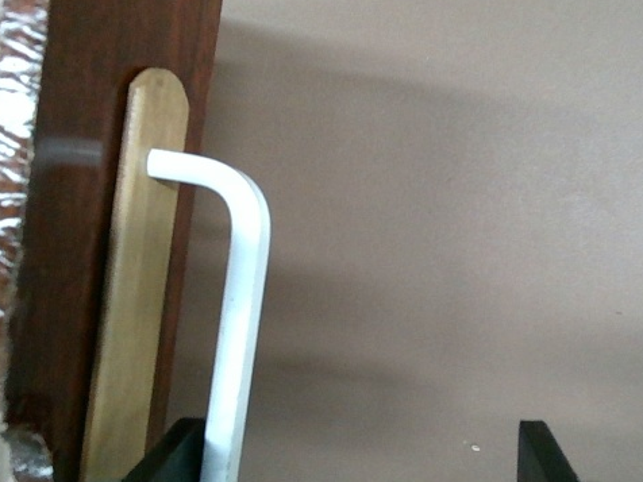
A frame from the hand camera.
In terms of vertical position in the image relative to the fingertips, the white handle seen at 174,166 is further up.
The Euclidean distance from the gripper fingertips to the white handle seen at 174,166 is 0.10 metres.
